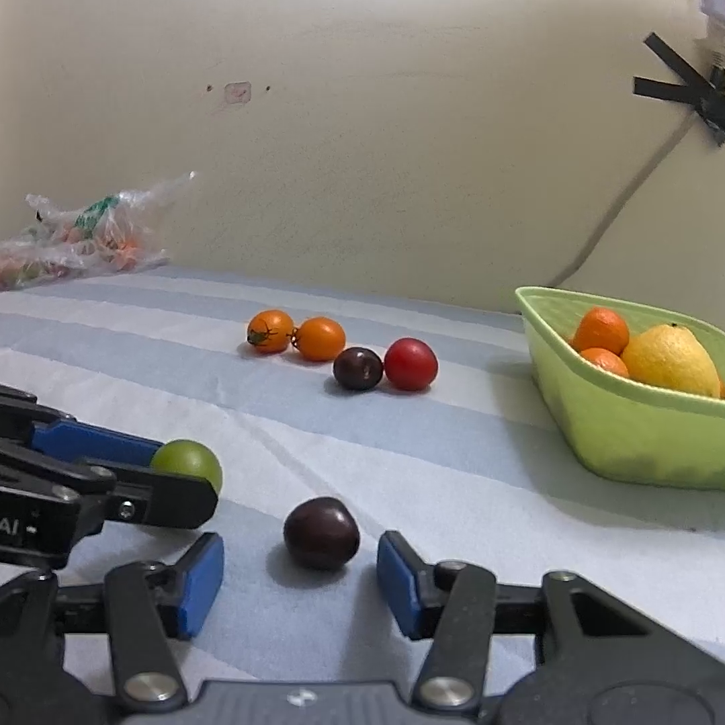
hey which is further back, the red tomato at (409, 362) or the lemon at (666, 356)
the red tomato
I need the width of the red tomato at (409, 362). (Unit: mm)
about 29 millimeters
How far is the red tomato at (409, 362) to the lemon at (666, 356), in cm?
about 14.0 centimeters
